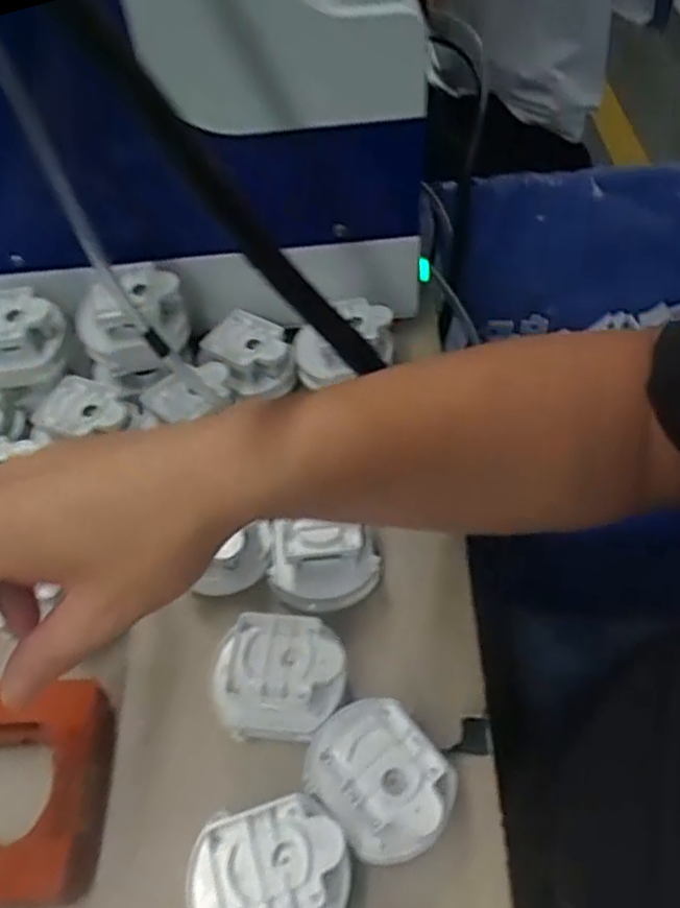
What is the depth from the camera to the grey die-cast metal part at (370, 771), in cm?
34.1
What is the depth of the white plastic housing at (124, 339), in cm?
46.9
